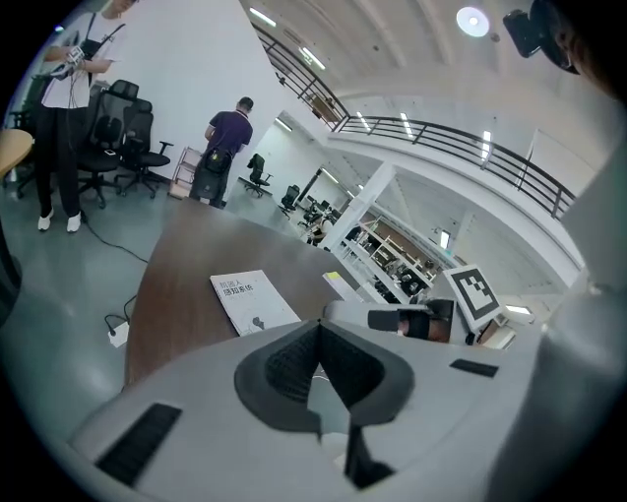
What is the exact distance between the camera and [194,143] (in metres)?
1.533

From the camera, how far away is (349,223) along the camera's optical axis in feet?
9.241

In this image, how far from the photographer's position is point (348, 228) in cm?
291.1

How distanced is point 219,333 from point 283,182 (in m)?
5.777

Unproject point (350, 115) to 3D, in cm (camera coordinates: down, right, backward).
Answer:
(-431.6, 117.2, -364.5)

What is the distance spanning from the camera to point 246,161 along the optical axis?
216.1 centimetres

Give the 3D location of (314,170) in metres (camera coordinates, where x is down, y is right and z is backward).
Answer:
(-3.210, 0.031, -5.487)

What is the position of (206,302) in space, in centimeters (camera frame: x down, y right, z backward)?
(12.7, -26.3, -30.9)

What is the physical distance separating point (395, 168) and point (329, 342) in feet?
10.820

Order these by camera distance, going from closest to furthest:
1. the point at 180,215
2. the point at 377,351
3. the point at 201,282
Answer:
the point at 377,351 < the point at 201,282 < the point at 180,215

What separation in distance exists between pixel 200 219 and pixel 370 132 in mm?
4454

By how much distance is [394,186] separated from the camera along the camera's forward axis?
365.1cm

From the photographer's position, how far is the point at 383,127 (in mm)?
2916

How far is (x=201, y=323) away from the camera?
0.864ft

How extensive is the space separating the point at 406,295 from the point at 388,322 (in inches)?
110.29

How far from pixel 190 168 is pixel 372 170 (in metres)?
3.934

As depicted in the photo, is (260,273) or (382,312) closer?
(382,312)

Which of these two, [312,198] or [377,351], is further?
[312,198]

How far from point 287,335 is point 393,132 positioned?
4360 millimetres

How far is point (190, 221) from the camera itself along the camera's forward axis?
0.486 meters

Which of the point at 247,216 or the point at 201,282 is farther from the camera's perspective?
the point at 247,216

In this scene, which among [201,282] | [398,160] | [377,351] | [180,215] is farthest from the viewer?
[398,160]

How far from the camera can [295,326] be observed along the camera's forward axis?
95 mm
